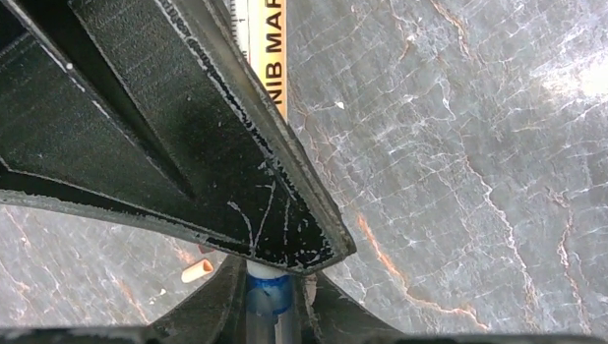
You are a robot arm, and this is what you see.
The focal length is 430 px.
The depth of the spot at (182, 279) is 38.8 cm.
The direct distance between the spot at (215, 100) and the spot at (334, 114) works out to 20.9 cm.
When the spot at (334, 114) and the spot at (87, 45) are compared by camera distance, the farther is the spot at (334, 114).
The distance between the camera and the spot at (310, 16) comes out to 27.2 cm.
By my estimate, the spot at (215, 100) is 8.4 cm from the camera.
